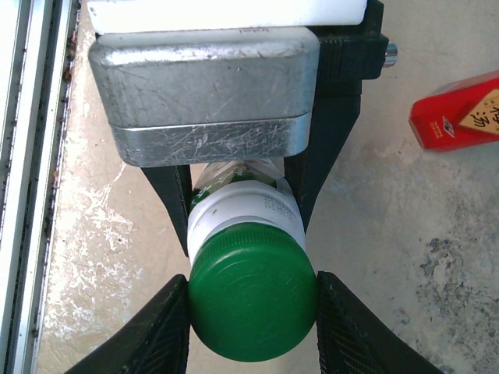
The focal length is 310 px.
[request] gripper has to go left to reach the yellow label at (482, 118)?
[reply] no
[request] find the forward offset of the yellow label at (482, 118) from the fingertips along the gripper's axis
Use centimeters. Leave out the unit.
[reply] 18.6
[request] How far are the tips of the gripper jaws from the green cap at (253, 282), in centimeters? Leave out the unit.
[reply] 1.2
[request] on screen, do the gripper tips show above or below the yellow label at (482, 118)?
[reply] below
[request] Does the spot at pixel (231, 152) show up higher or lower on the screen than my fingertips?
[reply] higher
